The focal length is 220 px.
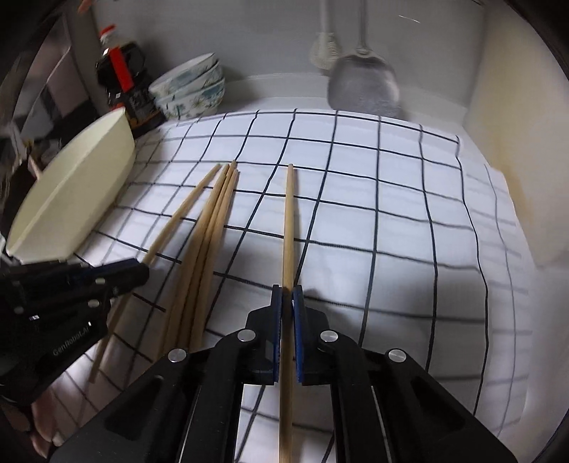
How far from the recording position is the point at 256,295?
0.133 m

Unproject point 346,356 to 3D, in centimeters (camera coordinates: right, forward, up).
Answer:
(2.0, 6.3, -3.7)

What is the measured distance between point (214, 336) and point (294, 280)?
0.061m

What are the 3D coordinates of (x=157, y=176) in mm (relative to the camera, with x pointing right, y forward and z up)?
(-151, 217, 78)

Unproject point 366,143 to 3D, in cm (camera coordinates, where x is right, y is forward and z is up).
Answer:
(8.0, 18.9, 9.8)

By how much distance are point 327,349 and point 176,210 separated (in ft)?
0.570

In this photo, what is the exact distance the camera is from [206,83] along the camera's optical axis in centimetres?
22.9

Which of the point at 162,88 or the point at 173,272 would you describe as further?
the point at 162,88

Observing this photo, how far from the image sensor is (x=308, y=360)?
0.216ft

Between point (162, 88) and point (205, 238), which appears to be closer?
point (205, 238)

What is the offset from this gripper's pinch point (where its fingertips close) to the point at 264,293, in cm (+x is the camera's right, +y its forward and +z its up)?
(-1.4, 0.3, 0.5)

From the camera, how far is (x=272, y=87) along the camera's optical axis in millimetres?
294

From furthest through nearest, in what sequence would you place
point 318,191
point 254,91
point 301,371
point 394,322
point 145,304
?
1. point 254,91
2. point 318,191
3. point 145,304
4. point 394,322
5. point 301,371

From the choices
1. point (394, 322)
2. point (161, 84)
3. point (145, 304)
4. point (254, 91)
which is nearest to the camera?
point (394, 322)

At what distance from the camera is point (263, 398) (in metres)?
0.099

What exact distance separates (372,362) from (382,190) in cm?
14.2

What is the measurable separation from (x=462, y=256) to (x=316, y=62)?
31.0cm

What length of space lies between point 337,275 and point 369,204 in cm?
6.6

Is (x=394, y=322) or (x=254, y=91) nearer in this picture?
(x=394, y=322)

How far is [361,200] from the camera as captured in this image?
0.163 m

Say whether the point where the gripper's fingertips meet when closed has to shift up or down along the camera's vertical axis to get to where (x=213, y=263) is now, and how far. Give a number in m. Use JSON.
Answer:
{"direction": "up", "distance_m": 0.023}

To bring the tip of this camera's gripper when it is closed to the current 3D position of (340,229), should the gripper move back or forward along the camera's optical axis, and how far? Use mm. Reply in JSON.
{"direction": "forward", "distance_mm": 22}

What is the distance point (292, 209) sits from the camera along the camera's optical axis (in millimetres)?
161

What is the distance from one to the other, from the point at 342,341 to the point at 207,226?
0.131 meters

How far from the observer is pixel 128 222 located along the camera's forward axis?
7.22 inches

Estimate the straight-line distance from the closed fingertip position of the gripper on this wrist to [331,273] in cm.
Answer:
3.3

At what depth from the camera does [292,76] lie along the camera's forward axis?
0.898ft
